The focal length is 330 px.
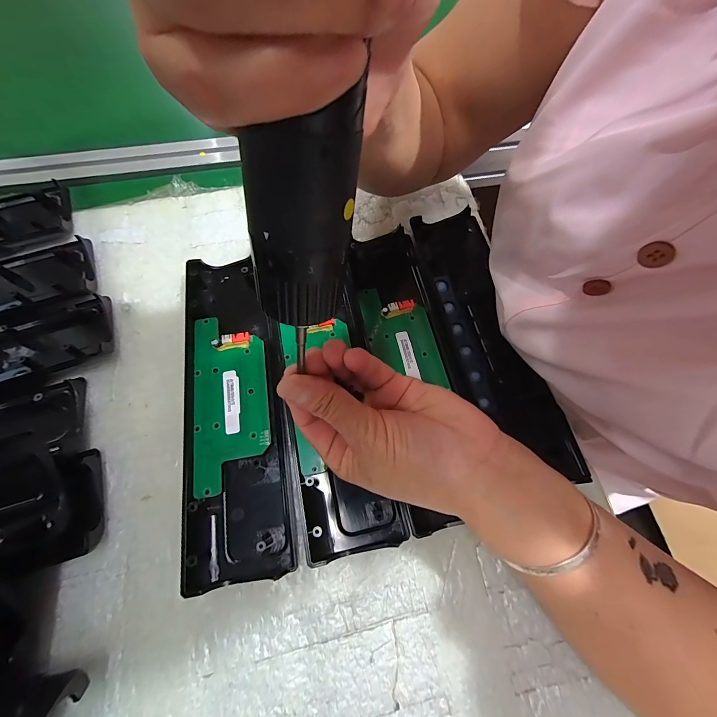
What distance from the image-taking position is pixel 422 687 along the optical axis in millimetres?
202

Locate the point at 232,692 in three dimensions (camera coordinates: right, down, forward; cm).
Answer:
(-7.5, 20.0, 19.9)

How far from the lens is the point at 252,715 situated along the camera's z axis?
196mm

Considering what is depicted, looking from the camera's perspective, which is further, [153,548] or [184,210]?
[184,210]

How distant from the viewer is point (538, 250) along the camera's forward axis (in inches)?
7.04

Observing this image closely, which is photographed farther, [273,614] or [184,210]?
[184,210]

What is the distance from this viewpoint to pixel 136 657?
20.5cm

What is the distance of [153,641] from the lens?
0.207 m

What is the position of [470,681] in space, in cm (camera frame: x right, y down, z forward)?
(6.7, 19.4, 20.1)

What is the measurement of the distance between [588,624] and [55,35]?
4.783 feet

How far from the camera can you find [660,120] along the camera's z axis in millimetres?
120

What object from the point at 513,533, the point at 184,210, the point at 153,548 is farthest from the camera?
the point at 184,210

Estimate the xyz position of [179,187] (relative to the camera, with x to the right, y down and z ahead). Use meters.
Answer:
(-0.188, -0.180, 0.349)

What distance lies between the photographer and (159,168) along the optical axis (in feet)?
1.194

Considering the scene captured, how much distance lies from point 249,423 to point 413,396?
0.128 metres

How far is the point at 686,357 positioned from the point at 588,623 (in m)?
0.132

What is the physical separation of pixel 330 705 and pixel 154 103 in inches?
63.71

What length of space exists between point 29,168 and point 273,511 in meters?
0.441

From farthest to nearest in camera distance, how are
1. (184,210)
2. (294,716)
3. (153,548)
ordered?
(184,210), (153,548), (294,716)

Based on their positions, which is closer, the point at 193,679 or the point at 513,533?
the point at 513,533

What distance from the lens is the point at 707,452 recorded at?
0.475ft

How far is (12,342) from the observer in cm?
27.2

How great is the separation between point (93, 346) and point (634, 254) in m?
0.372
